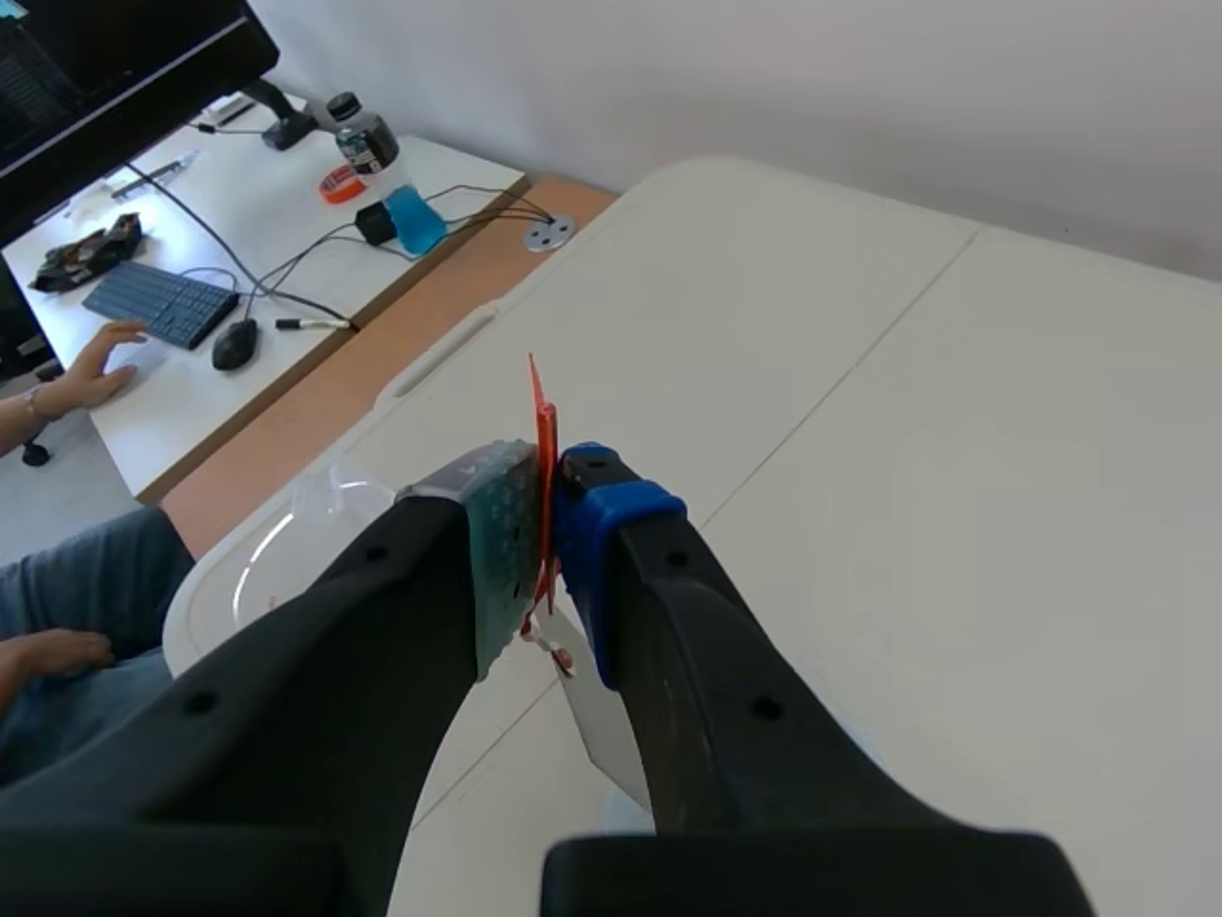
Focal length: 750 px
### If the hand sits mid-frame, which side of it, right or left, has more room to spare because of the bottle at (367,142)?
right

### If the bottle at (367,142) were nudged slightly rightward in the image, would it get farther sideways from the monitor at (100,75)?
yes

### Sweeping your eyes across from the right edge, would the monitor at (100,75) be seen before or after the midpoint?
after

